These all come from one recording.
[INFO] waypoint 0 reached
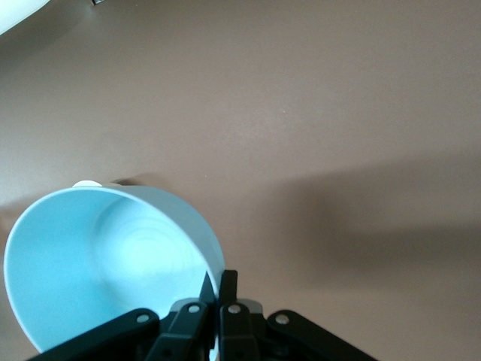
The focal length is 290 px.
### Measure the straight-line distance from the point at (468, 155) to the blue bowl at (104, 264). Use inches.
11.5 inches

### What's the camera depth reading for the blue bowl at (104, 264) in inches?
7.2 inches

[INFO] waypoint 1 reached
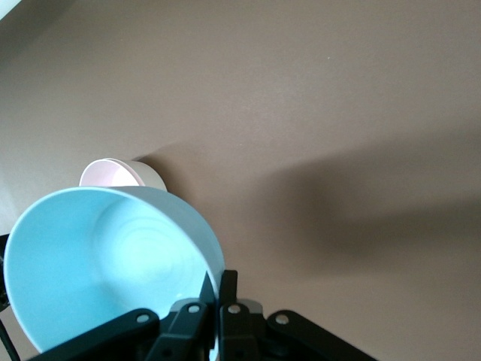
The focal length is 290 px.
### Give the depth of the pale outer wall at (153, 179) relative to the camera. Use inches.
14.0 inches

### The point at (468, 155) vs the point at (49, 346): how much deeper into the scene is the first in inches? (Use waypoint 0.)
3.5 inches

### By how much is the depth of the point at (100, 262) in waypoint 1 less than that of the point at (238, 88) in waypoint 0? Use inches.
5.4 inches

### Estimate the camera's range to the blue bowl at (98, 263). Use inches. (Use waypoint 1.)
7.2 inches

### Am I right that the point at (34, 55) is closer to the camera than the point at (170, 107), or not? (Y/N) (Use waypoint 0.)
N

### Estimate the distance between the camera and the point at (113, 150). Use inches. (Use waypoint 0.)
16.0 inches

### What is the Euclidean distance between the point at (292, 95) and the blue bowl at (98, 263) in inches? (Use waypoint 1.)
8.6 inches

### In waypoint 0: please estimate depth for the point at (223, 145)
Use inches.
13.2 inches

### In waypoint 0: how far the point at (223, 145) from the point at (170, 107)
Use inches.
3.4 inches

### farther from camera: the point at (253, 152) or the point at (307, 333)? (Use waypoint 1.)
the point at (253, 152)

